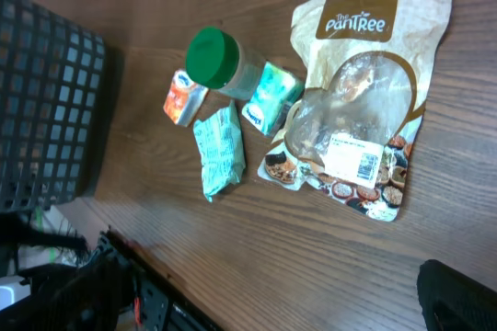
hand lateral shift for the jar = 5.7 centimetres to the left
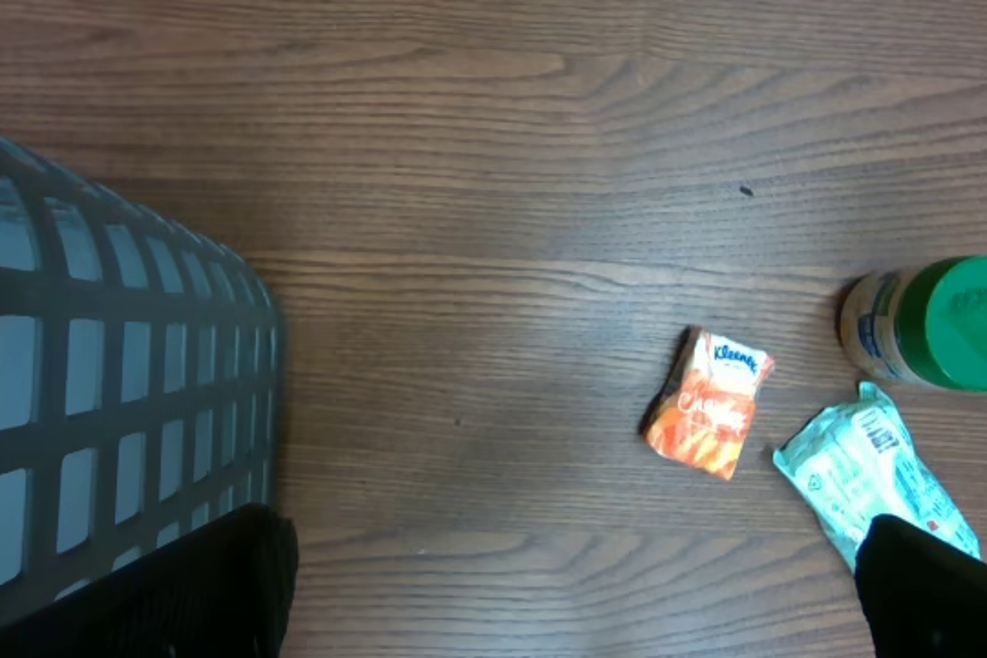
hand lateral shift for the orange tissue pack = 7.4 centimetres to the right
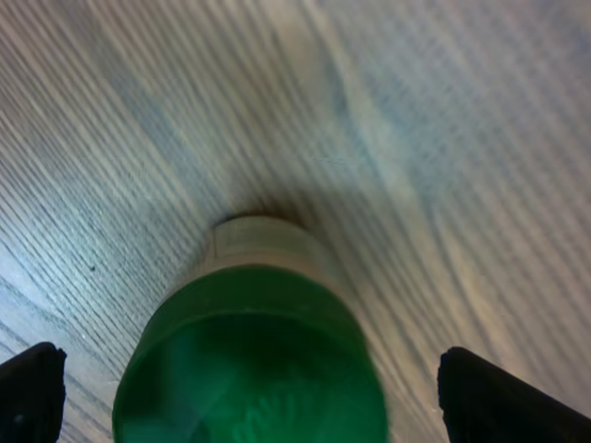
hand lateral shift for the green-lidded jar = 0.2 centimetres to the left
